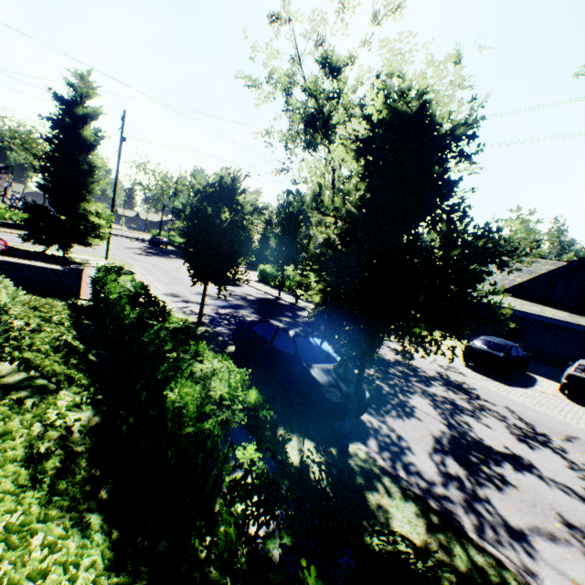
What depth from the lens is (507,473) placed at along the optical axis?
6.65 meters

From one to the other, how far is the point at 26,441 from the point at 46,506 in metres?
1.01

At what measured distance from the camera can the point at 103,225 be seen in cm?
2005

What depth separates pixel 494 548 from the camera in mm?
4609

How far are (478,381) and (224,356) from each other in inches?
489

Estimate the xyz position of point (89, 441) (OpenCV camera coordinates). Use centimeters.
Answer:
(-295, 215, 424)

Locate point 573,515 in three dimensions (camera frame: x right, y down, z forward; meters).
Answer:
(5.48, 4.36, 5.71)

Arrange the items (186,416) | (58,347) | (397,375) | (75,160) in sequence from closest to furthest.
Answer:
(186,416) < (58,347) < (397,375) < (75,160)

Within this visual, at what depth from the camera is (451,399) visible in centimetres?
1020

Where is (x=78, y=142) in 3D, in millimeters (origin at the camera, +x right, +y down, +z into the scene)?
(-13889, -9743, 18953)

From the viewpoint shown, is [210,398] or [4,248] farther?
[4,248]

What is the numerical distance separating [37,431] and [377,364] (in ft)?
36.3

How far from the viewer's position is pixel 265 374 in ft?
27.5

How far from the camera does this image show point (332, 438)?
6383mm

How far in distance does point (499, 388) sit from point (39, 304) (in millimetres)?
17480

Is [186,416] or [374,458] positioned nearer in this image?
[186,416]

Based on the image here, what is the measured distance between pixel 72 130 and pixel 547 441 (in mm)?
27159

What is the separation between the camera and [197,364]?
491 cm

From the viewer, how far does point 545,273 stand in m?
21.1

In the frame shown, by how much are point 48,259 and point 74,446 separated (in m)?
19.3

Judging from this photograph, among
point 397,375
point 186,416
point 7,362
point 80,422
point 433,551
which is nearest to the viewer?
point 433,551

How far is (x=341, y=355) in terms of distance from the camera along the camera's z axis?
18.3 feet
